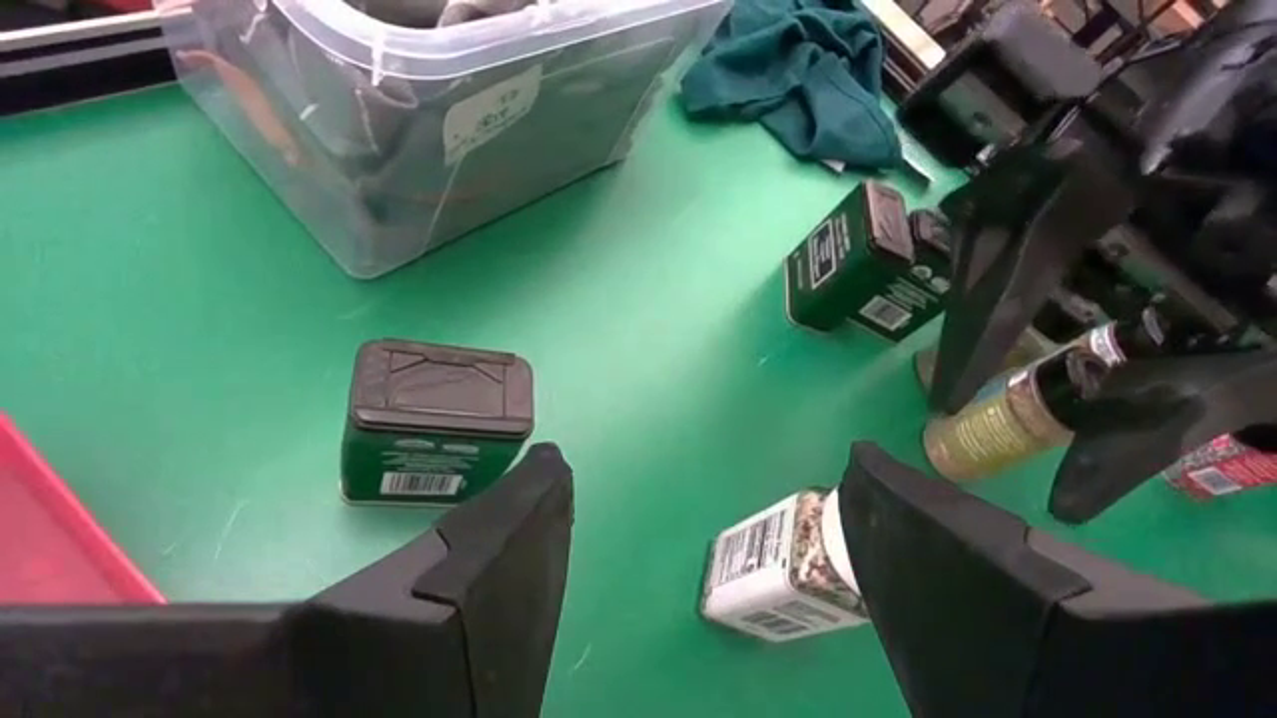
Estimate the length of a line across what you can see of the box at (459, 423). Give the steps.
Real span ≈ 5.8 cm
Opposite edges: (349, 420), (532, 425)
Apparent span = √((532 - 349)² + (425 - 420)²) = 183 px
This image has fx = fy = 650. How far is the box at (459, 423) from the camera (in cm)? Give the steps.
Depth = focal length · real span / apparent span = 650 · 5.8 / 183 = 20.6 cm
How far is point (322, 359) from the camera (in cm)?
28.7
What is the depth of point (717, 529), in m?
0.329
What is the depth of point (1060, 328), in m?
0.381
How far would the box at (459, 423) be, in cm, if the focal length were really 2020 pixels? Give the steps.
Depth = focal length · real span / apparent span = 2020 · 5.8 / 183 = 64.0 cm
